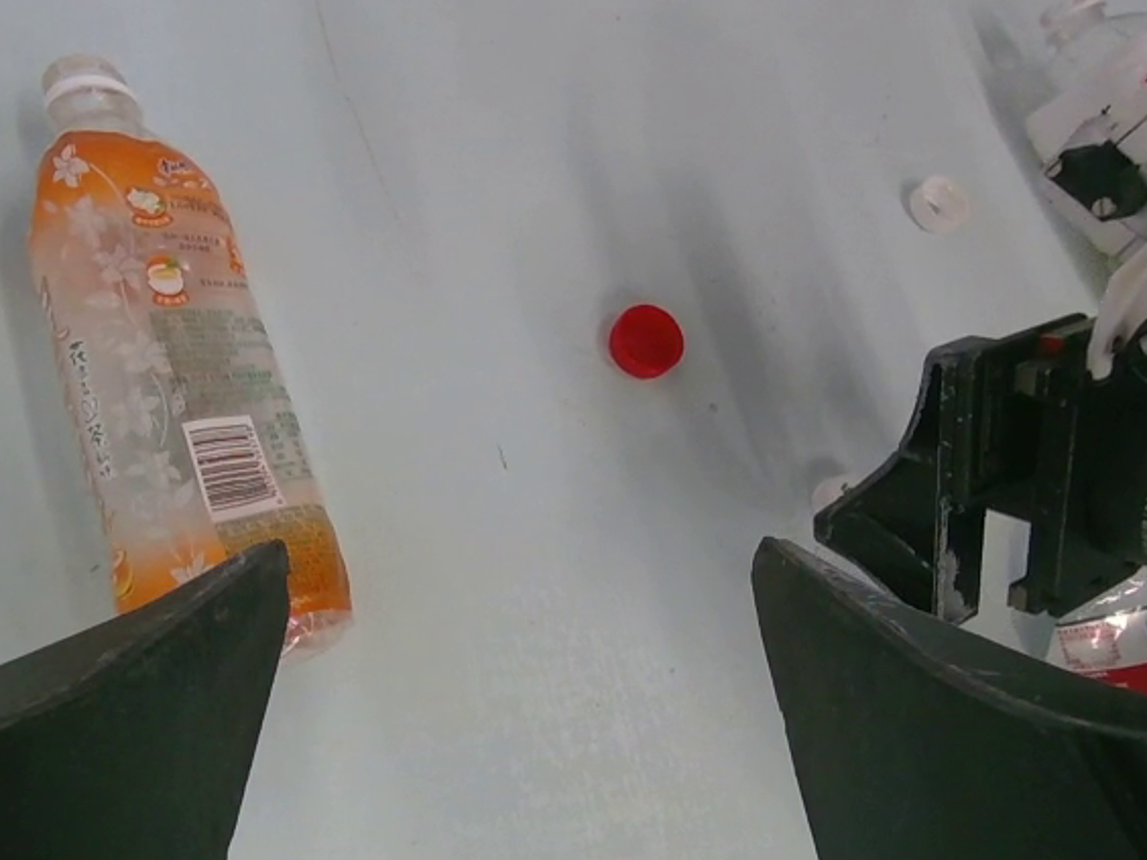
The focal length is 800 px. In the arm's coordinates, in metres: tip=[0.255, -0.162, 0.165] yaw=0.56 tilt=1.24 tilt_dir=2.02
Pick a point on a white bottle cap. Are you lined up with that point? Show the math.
White bottle cap: pixel (936, 204)
Spot straight below the gripper: (395, 653)
Offset right in the image ≈ 0.289 m
Offset up in the image ≈ 0.254 m
Image right, in the arm's axes = (cos(yaw), sin(yaw)) = (cos(0.56), sin(0.56)) = (0.847, 0.531)
Image up, in the arm's axes = (-sin(yaw), cos(yaw)) = (-0.531, 0.847)
Move = offset right × image right + offset up × image up = 0.289 × (0.847, 0.531) + 0.254 × (-0.531, 0.847) = (0.110, 0.369) m
New position = tip + move = (0.255, -0.162) + (0.110, 0.369) = (0.365, 0.207) m
Distance to move = √(0.110² + 0.369²) = 0.385 m
Lined up (within 0.02 m)? 0.385 ≥ 0.02, so no
